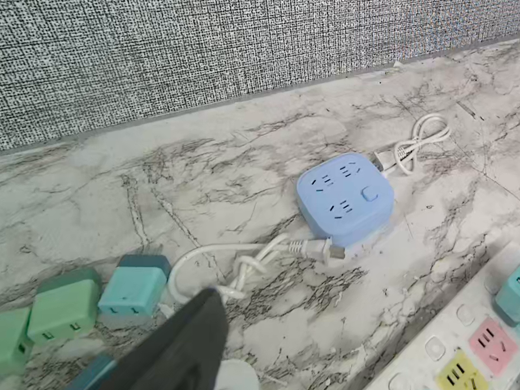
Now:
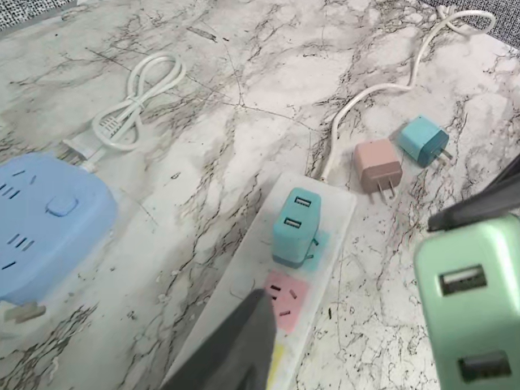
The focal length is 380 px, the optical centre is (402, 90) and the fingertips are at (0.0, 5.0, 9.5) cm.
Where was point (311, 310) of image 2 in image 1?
[515, 370]
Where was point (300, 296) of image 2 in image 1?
[508, 352]
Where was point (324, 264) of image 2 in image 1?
out of view
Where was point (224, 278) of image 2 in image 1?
[453, 302]
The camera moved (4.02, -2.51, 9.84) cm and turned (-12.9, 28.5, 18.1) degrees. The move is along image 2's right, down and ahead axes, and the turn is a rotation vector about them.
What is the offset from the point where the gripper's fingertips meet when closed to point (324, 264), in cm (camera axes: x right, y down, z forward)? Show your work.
Match in image 1: out of view, so can't triangulate
Depth by eye ≈ 30.8 cm
Right of the camera ≈ -6.3 cm
Down from the camera ≈ 13.2 cm
Offset = (right, down, depth) − fingertips = (-6.3, 13.2, 30.8) − (0.0, 5.0, 9.5) = (-6.3, 8.2, 21.3) cm
Between the fingers? no
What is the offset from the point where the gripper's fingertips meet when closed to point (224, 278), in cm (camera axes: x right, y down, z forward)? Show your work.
Match in image 1: (453, 302)
Lens distortion: small
With the camera's turn undone = (453, 302) rotated by (12.9, -28.5, -18.1) degrees = (312, 209)
Shift in x = 312 − 224 = 88 px
Pixels from centre = 312 − 402 = -90 px
Depth = (focal length × move right − pixels from centre × move ahead) ÷ shift = (380 × 4.02 − (-90) × 9.84) ÷ 88 = (1527.6 − (-885.6)) ÷ 88 = 2413.2 ÷ 88 = 27.4 cm
Right of the camera ≈ -12.9 cm
Down from the camera ≈ 12.8 cm
Offset = (right, down, depth) − fingertips = (-12.9, 12.8, 27.4) − (0.0, 5.0, 9.5) = (-12.9, 7.8, 17.9) cm
Between the fingers? no
